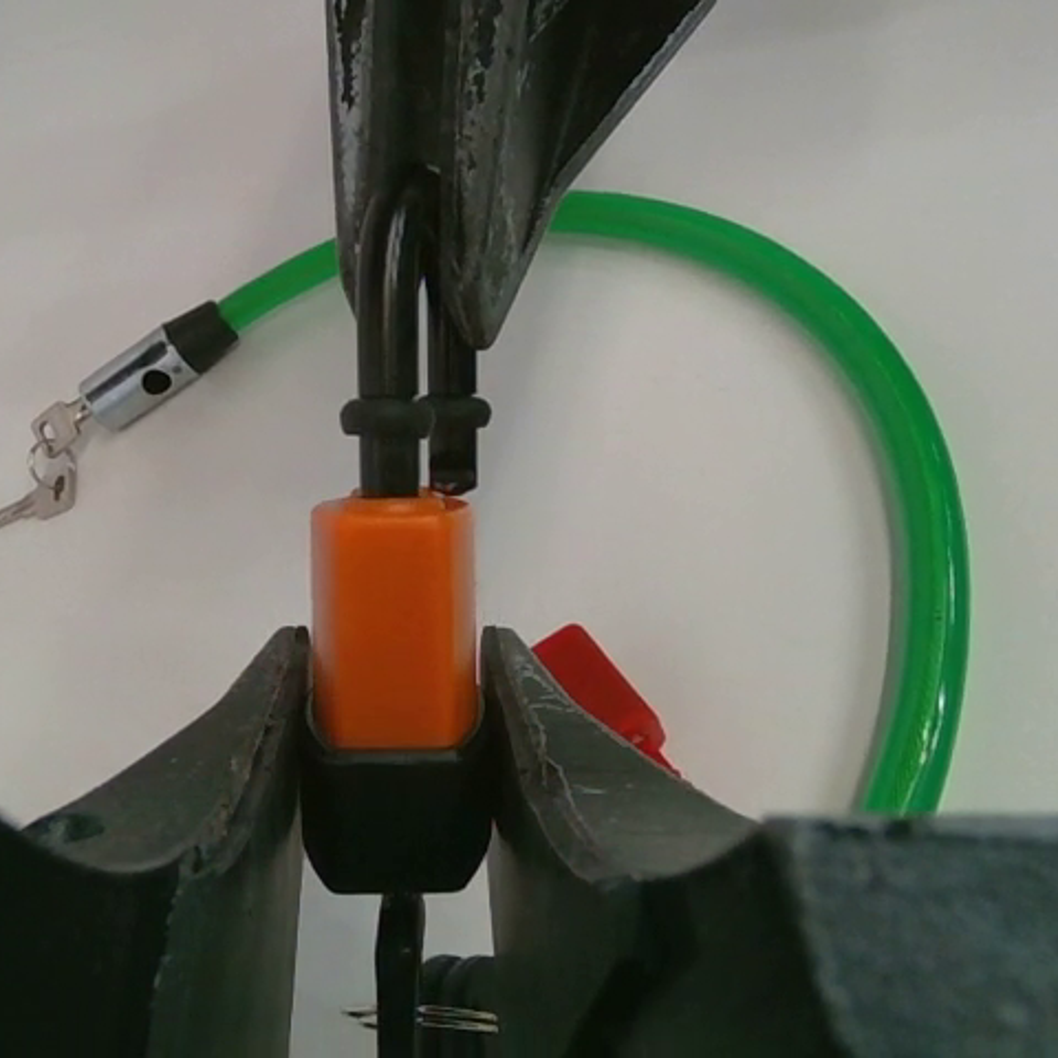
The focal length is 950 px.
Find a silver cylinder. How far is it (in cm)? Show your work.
Position in the image: (146, 373)
Edges: (88, 413), (177, 355)
Size in pixels = sqrt((177 - 88)**2 + (413 - 355)**2) = 106 px
Actual size ~ 3.9 cm
Depth = focal length * actual size / size in pixels = 950 * 3.9 / 106 = 35.0 cm
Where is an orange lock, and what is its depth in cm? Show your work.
Position in the image: (393, 545)
Edges: (391, 499), (397, 748)
Size in pixels = sqrt((397 - 391)**2 + (748 - 499)**2) = 249 px
Actual size ~ 2.8 cm
Depth = focal length * actual size / size in pixels = 950 * 2.8 / 249 = 10.7 cm
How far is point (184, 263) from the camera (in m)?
0.393
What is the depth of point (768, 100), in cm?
30.0
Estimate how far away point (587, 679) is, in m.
0.208
